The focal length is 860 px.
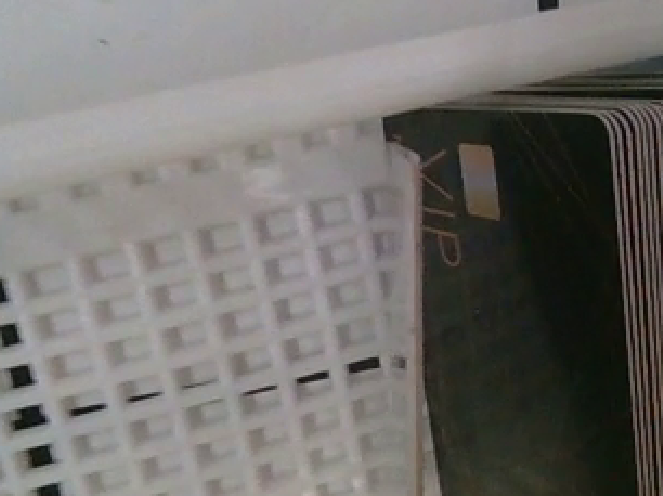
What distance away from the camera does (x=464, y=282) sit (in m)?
0.135

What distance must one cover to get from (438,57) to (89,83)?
6.1 centimetres

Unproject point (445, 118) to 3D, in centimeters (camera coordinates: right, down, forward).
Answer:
(1.7, -2.0, 12.8)

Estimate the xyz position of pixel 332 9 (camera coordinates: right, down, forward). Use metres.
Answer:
(0.000, -0.040, 0.144)

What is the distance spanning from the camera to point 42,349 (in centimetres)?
14.5

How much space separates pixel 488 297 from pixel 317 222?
0.118ft

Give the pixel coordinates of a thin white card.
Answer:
(412,388)

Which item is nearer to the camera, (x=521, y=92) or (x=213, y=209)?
(x=521, y=92)

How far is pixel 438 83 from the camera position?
107mm

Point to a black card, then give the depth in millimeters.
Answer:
(534, 345), 121 millimeters

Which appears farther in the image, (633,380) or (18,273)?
(18,273)

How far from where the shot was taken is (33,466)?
0.150 meters

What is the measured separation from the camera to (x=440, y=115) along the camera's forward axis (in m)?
0.130

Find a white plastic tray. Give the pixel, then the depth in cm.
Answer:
(178,364), 15.1 cm

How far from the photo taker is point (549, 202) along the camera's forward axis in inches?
4.29

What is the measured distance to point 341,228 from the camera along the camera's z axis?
0.500ft

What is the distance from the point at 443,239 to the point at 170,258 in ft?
0.152

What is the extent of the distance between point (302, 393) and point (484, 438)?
0.115 ft

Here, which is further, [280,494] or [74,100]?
[280,494]

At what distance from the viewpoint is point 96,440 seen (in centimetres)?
15.2
